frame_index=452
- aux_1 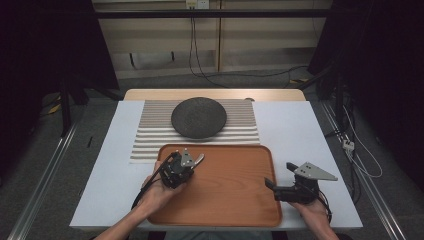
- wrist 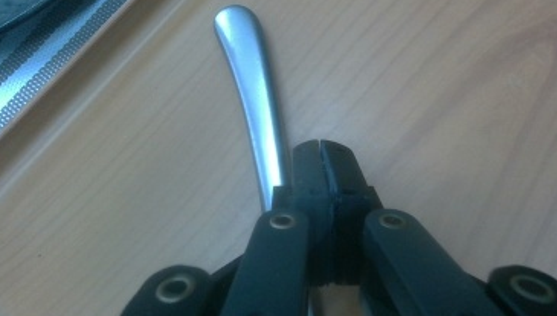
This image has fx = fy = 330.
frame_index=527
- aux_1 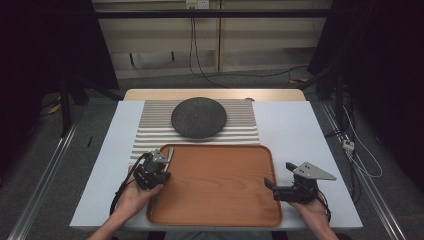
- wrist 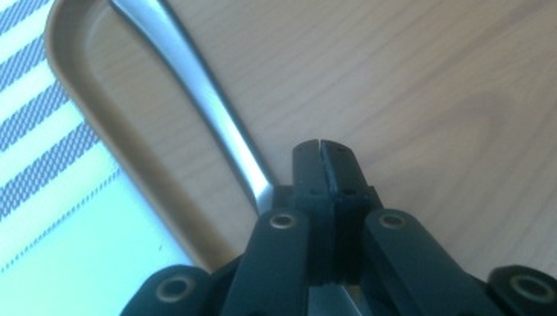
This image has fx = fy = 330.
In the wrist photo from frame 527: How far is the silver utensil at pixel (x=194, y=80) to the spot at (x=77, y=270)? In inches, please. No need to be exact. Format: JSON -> {"answer_in": 3}
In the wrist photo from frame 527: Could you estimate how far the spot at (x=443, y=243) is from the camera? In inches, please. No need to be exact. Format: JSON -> {"answer_in": 4}
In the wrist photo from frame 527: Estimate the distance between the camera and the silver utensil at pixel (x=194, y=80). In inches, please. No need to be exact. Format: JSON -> {"answer_in": 5}
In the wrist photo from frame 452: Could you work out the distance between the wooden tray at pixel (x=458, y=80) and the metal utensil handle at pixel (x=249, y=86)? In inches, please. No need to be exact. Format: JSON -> {"answer_in": 3}
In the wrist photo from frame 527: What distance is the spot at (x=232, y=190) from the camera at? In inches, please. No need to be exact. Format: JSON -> {"answer_in": 5}
